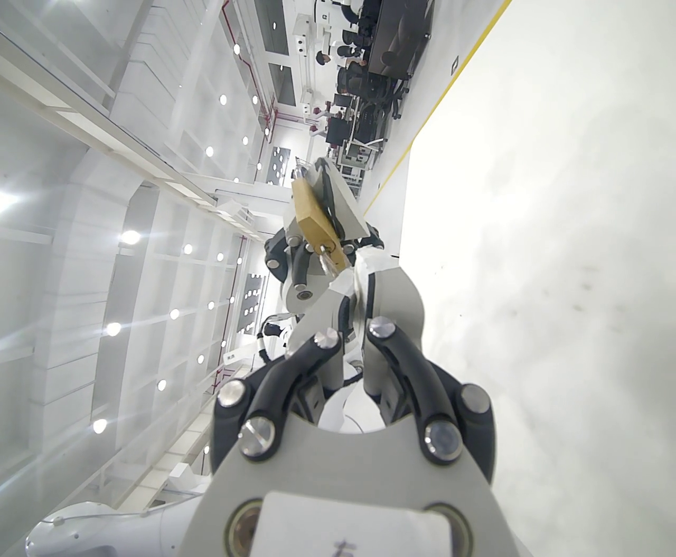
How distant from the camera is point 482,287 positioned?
0.967 ft

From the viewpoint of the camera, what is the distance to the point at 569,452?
6.65 inches

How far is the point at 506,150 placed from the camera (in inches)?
11.32

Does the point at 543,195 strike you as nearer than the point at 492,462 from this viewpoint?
No

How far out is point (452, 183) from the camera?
40.8cm

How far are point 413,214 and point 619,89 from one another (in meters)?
0.41

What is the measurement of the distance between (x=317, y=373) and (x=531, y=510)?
25.0cm

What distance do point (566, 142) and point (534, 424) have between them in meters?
0.24

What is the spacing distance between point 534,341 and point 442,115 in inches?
17.36

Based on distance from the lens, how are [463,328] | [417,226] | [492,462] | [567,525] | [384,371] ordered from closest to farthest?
[492,462] → [384,371] → [567,525] → [463,328] → [417,226]

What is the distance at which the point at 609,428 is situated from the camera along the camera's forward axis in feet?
0.48

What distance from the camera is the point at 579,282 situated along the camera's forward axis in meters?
0.18

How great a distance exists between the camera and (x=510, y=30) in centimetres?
30.2

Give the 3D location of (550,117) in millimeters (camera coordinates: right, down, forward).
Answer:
(189, -135, 230)

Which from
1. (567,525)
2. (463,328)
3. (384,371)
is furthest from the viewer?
(463,328)

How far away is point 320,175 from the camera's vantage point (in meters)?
0.14

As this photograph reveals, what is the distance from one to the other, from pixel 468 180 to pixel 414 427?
37.0 cm

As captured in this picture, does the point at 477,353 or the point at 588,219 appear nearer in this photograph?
the point at 588,219

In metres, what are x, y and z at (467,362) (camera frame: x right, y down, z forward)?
(0.145, 0.118, 0.303)

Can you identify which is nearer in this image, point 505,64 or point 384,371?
point 384,371

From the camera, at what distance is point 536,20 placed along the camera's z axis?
10.05 inches

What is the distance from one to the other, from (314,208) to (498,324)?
0.23 m

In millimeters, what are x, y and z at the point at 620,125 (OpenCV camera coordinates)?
(189, -95, 165)
